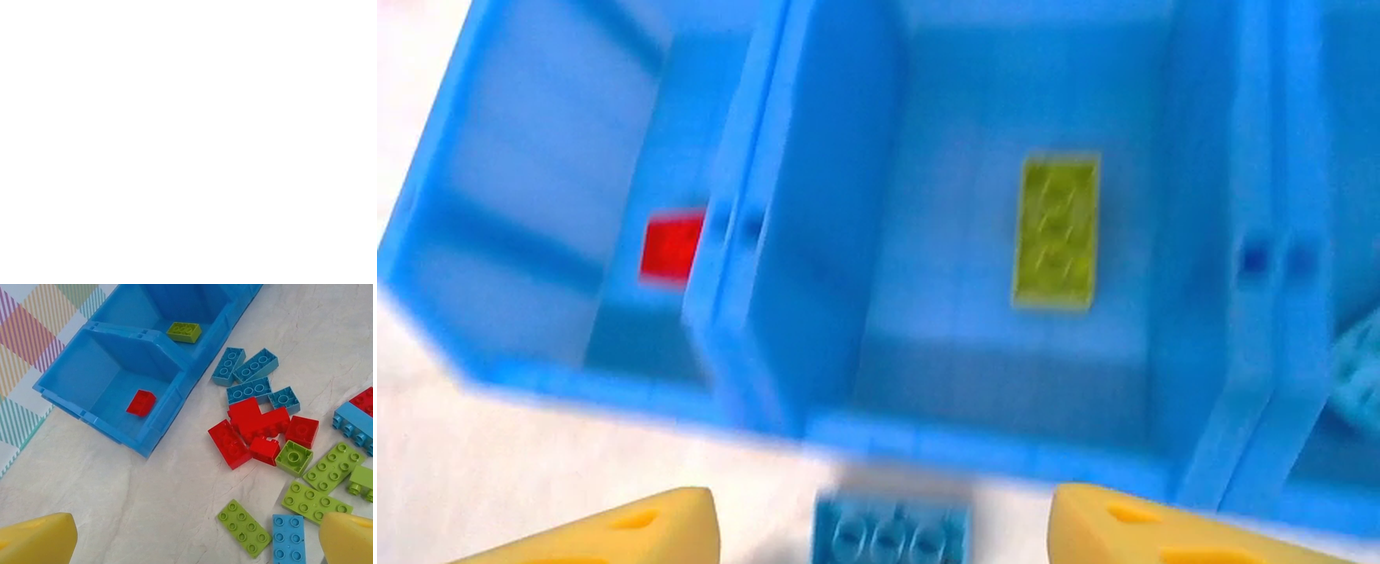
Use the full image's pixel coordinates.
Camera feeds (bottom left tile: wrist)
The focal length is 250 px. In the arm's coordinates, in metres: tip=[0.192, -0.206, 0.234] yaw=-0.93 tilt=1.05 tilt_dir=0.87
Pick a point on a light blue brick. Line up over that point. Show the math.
Light blue brick: pixel (289, 548)
Going straight down, the gripper lands at: (271, 560)
Error right in the picture ≈ 0.021 m
Error up in the picture ≈ 0.009 m
Picture right, in the arm's axes = (cos(yaw), sin(yaw)) = (cos(-0.93), sin(-0.93)) = (0.598, -0.802)
Picture up, in the arm's axes = (-sin(yaw), cos(yaw)) = (0.802, 0.598)
Move = error right × picture right + error up × picture up = 0.021 × (0.598, -0.802) + 0.009 × (0.802, 0.598) = (0.020, -0.011) m
New position = tip + move = (0.192, -0.206) + (0.020, -0.011) = (0.212, -0.217) m
Length of the move = √(0.020² + (-0.011)²) = 0.023 m
Already lined up (within 0.02 m)? 0.023 ≥ 0.02, so no
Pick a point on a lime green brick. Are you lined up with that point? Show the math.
Lime green brick: pixel (245, 528)
Going straight down, the gripper lands at: (271, 560)
Error right in the picture ≈ -0.025 m
Error up in the picture ≈ 0.035 m
Picture right, in the arm's axes = (cos(yaw), sin(yaw)) = (cos(-0.93), sin(-0.93)) = (0.598, -0.802)
Picture up, in the arm's axes = (-sin(yaw), cos(yaw)) = (0.802, 0.598)
Move = error right × picture right + error up × picture up = -0.025 × (0.598, -0.802) + 0.035 × (0.802, 0.598) = (0.013, 0.041) m
New position = tip + move = (0.192, -0.206) + (0.013, 0.041) = (0.205, -0.165) m
Length of the move = √(0.013² + 0.041²) = 0.043 m
Lined up (within 0.02 m)? 0.043 ≥ 0.02, so no
